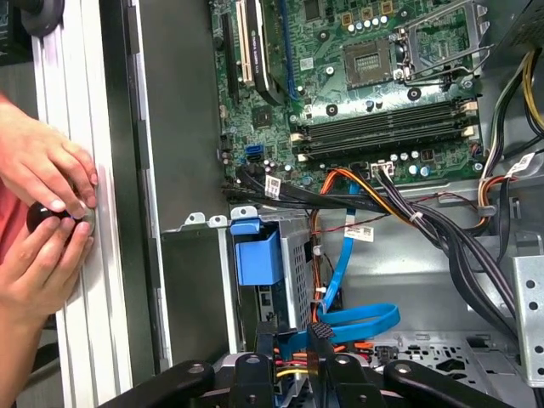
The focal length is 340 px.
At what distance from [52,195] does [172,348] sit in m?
0.283

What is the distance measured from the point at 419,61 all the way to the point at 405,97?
0.104 feet

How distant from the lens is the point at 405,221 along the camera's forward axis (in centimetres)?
26.0

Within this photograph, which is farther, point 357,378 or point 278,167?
point 278,167

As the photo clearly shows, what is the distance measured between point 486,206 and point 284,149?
18.6cm

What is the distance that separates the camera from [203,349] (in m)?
0.281

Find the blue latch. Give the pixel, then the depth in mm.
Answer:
(255, 255), 204 mm

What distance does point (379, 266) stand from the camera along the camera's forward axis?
13.18 inches

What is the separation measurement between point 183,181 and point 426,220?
192mm

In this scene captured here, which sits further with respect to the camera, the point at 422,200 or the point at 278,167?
the point at 278,167

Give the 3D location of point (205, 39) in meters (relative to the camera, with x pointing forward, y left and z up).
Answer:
(0.356, 0.069, 0.180)

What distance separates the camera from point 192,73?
0.315m

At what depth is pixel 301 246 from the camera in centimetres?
25.1

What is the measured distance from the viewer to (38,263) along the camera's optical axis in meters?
0.388

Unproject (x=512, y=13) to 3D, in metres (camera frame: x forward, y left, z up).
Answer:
(0.225, -0.163, 0.132)

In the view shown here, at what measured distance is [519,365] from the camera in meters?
0.256

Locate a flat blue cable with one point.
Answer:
[366,319]

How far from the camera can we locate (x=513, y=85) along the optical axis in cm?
27.3

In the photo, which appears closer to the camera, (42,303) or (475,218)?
(475,218)

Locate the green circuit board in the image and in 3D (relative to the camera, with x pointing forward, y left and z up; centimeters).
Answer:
[382,76], at (31.4, -10.4, 12.4)
